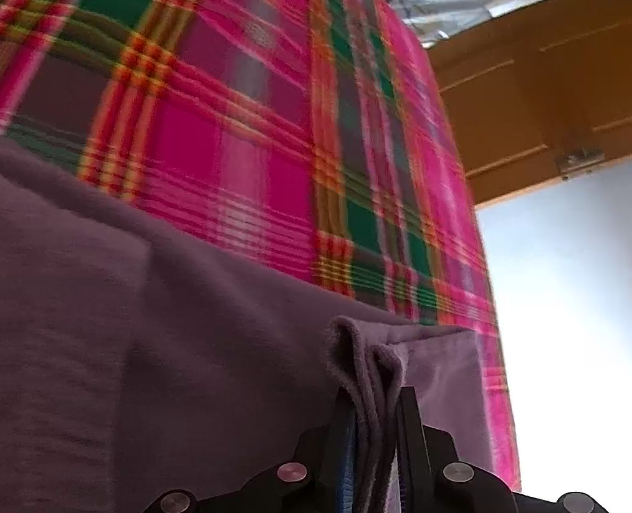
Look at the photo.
Input: Distance of the wooden door located at (603, 81) from the lens in m?
Output: Maybe 1.12 metres.
Input: Figure out whether the point at (193, 442) or the point at (583, 180) is nearer the camera.
Output: Should be the point at (193, 442).
Input: How far off is the point at (510, 170) from whoever took this picture in m?
Output: Its depth is about 1.36 metres.
Input: Find the depth of the point at (521, 41). (Unit: m)
Output: About 1.43 metres.
Input: Determine whether the point at (410, 490) is positioned farther from the camera than the point at (544, 2).
Output: No.
Input: How far is the point at (556, 118) from me, looking through this camera in m?
Output: 1.24 metres, roughly.
